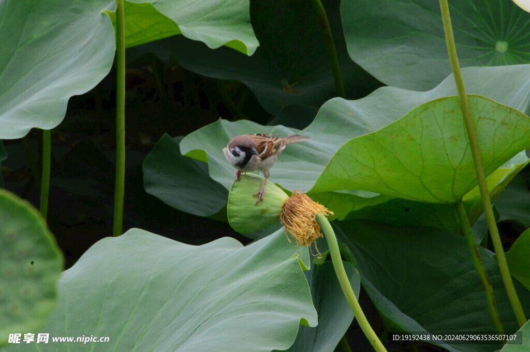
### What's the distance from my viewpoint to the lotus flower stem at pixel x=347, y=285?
Roughly 86.4 centimeters

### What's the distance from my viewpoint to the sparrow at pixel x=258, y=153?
Roughly 106.7 centimeters

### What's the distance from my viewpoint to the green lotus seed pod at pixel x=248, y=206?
Roughly 88.9 centimeters

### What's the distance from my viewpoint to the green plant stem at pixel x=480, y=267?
Roughly 111.9 centimeters

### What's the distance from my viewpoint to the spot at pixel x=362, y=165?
Roughly 104.0 centimeters

